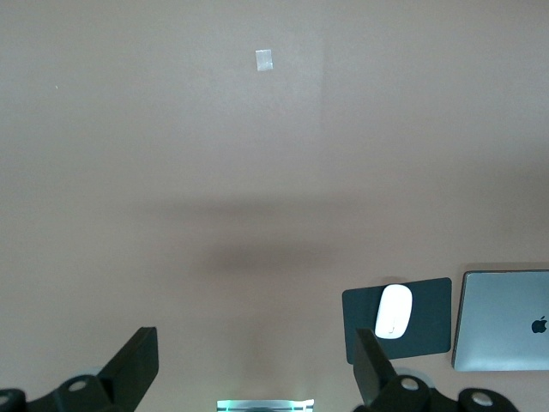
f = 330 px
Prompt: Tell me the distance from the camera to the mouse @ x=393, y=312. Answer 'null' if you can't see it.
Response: around 0.612 m

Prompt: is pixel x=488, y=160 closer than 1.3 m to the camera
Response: yes

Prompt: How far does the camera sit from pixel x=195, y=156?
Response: around 0.550 m

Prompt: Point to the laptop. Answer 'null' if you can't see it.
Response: x=502, y=320

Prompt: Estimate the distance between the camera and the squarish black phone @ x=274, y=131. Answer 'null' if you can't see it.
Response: null

